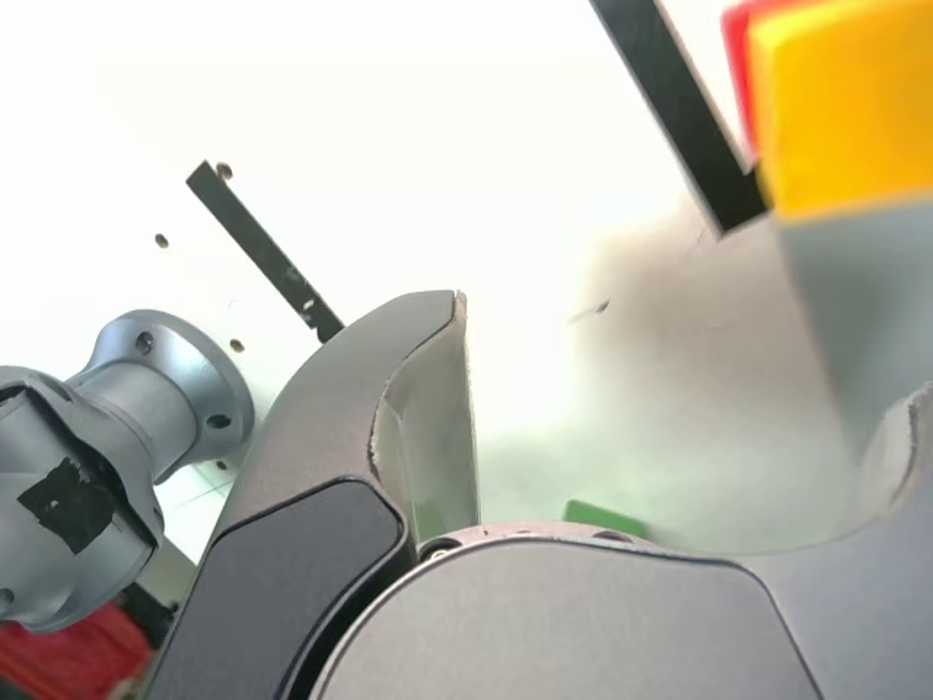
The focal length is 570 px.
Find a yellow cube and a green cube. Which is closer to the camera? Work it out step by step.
Yellow cube: at (855, 96), depth ≈ 11.3 cm
Green cube: at (599, 514), depth ≈ 29.8 cm
Comparison: 11.3 < 29.8
Closer to the camera: yellow cube
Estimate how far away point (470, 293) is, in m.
0.256
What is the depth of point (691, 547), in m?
0.293
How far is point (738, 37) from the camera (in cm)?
17.7
